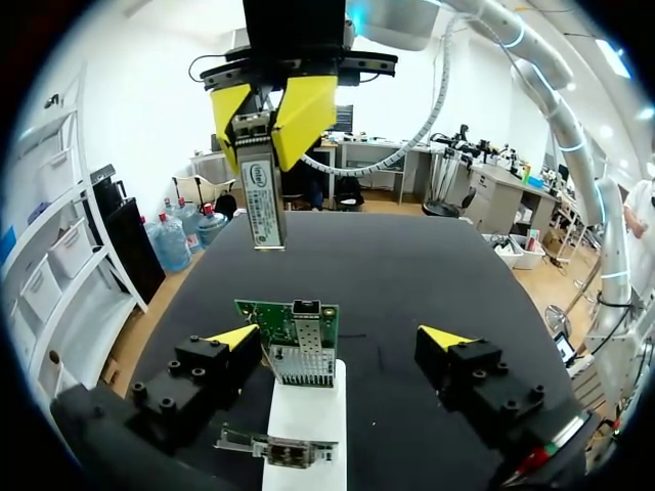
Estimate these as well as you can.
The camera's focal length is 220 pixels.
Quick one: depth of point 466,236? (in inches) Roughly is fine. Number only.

19

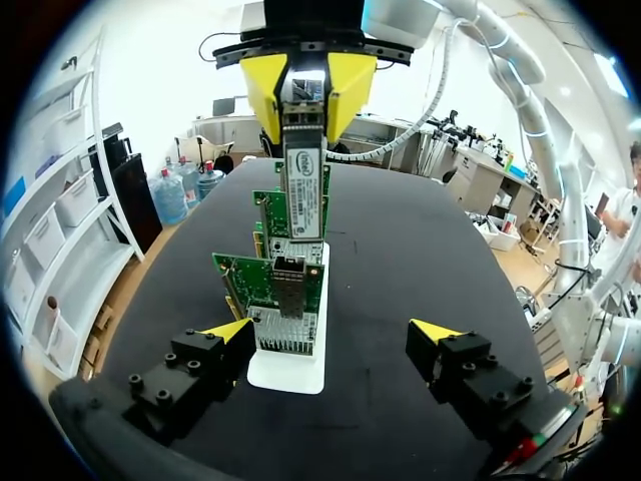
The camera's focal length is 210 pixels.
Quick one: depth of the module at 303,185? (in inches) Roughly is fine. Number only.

3

